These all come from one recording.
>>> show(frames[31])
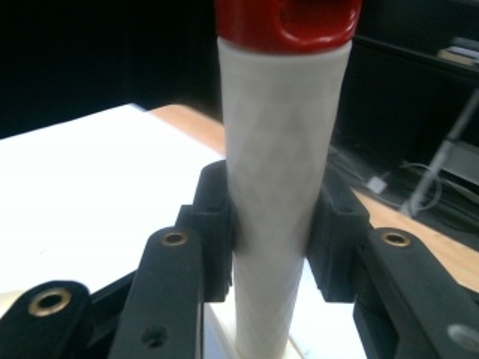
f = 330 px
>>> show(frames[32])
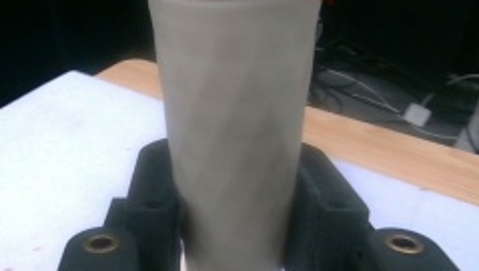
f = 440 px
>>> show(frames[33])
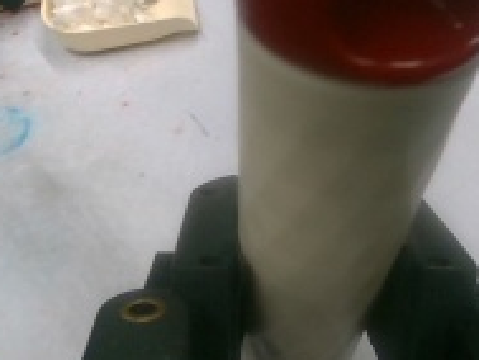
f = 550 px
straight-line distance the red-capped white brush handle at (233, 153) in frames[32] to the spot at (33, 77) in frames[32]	134.5 cm
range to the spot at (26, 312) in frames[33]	27.0 cm
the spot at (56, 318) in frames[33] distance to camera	26.6 cm
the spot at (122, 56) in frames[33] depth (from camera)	38.0 cm
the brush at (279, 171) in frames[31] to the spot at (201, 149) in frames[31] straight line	36.4 cm
